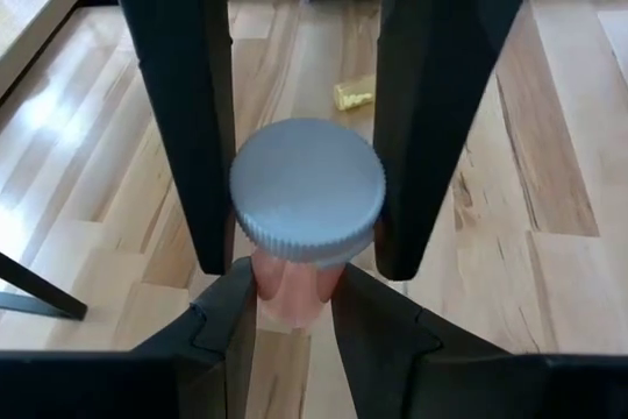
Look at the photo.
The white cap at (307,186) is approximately 0.027 m in width.
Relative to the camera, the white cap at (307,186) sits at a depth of 0.066 m.
